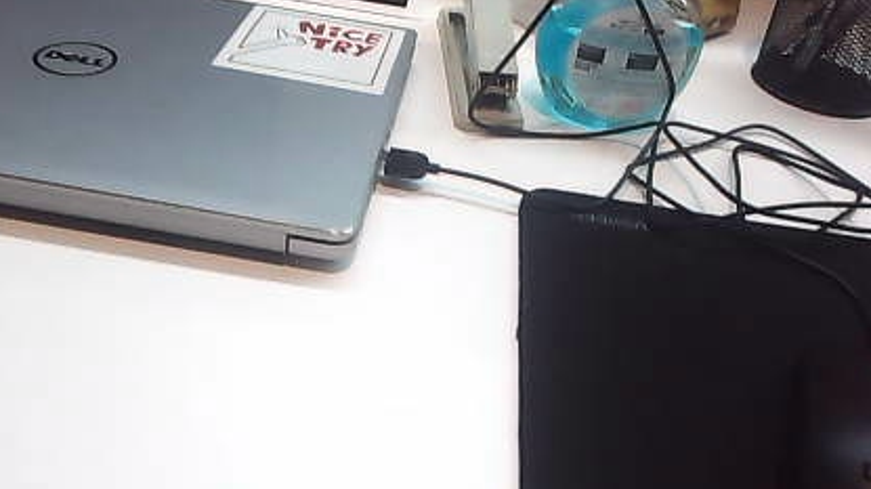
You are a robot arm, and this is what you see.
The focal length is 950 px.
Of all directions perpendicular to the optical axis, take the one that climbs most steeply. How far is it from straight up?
34°.
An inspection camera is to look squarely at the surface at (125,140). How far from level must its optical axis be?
90°.
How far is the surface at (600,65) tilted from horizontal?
90°.
